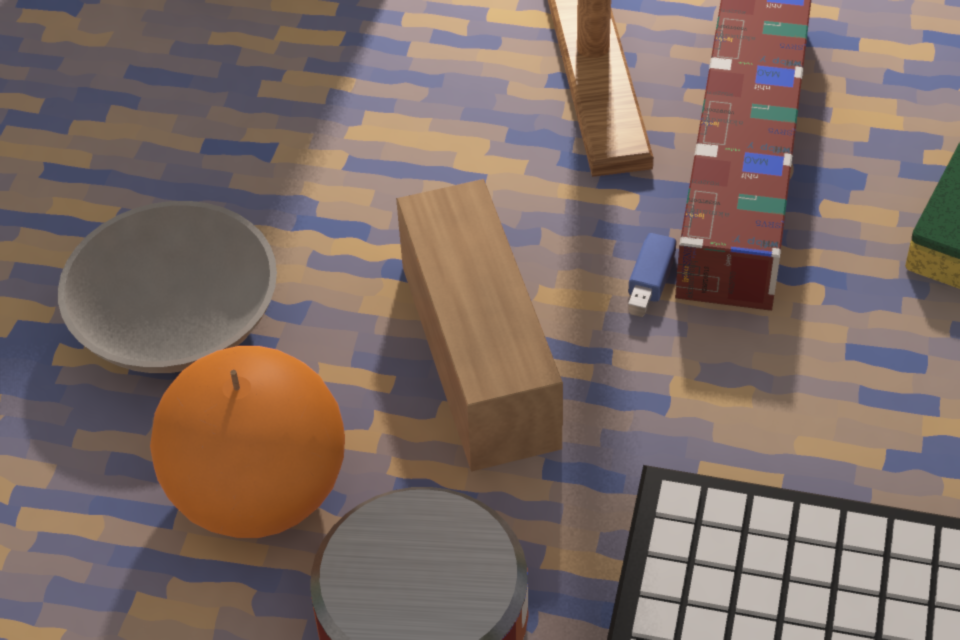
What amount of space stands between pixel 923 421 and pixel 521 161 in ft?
0.77

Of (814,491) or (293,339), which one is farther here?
(293,339)

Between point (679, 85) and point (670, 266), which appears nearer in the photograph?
point (670, 266)

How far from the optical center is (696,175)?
2.788 feet

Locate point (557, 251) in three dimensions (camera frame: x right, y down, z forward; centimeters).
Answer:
(3.6, -3.2, 87.4)

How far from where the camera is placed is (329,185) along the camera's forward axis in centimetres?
90.5

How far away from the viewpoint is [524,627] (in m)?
0.73

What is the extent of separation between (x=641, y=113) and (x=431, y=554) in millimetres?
298

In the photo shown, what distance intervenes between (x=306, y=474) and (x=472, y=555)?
7.3 cm

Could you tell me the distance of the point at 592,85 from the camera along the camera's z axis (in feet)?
3.04

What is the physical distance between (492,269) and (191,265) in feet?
0.50

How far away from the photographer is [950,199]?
853mm

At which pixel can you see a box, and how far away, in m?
[744, 155], 0.857 m

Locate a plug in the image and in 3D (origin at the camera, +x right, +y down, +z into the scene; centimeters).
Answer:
[650, 272], at (7.8, -2.2, 84.9)

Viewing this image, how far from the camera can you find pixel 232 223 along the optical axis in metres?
0.86

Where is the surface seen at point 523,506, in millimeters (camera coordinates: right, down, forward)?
(18, 79, 784)

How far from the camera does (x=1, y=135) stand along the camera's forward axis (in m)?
0.93

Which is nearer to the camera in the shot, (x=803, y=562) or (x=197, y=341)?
(x=803, y=562)

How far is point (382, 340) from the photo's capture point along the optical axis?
843 mm
